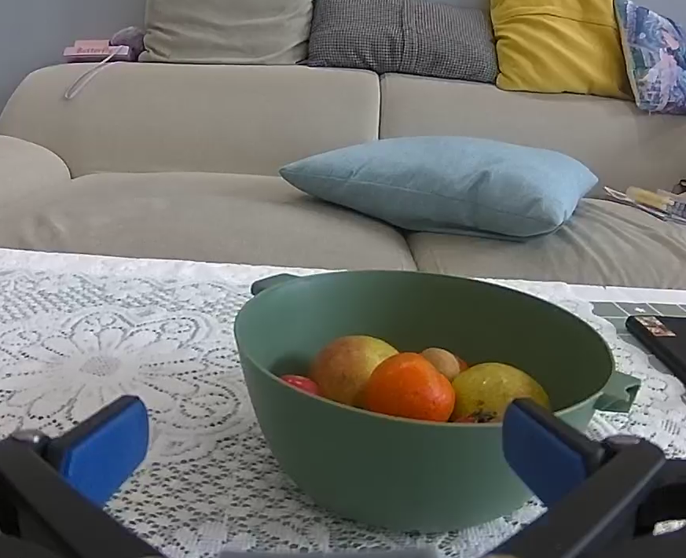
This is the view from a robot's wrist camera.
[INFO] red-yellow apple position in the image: [347, 363]
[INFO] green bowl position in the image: [414, 481]
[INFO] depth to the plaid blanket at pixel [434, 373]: not in view
